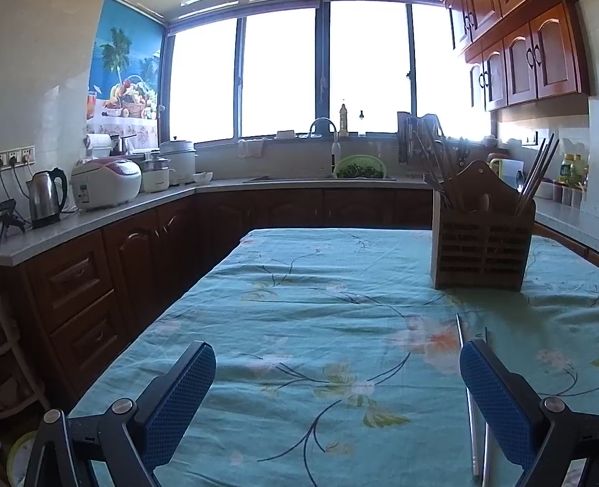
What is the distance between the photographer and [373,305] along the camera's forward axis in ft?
1.26

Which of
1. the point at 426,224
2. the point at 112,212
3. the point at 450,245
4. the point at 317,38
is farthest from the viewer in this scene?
the point at 317,38

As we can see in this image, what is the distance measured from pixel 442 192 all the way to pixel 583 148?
122.3 centimetres

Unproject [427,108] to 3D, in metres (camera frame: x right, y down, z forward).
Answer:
(0.951, -1.052, 1.984)

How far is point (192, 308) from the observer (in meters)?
0.40

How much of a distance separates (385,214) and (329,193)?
31.8 centimetres

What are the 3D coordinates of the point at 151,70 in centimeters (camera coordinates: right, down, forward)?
(-119.6, -134.2, 184.2)

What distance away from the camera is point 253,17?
186.7 centimetres

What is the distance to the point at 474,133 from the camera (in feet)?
6.25

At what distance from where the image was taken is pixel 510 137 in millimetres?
1603

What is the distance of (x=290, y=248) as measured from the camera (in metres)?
0.64

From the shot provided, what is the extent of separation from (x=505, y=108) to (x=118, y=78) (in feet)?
8.15

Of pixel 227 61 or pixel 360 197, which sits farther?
pixel 227 61

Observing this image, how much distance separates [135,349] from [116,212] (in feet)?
3.17

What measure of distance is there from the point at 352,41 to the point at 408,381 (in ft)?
7.79

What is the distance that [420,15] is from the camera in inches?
69.33

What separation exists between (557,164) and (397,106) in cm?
126.6

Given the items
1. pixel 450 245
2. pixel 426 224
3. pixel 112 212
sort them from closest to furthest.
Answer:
1. pixel 450 245
2. pixel 112 212
3. pixel 426 224

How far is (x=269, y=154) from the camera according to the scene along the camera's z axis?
2119 millimetres

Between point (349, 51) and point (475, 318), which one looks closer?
point (475, 318)

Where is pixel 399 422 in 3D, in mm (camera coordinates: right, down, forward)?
(75, 141, 195)

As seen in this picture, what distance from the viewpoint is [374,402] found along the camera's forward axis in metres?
0.22

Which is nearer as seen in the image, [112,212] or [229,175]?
[112,212]
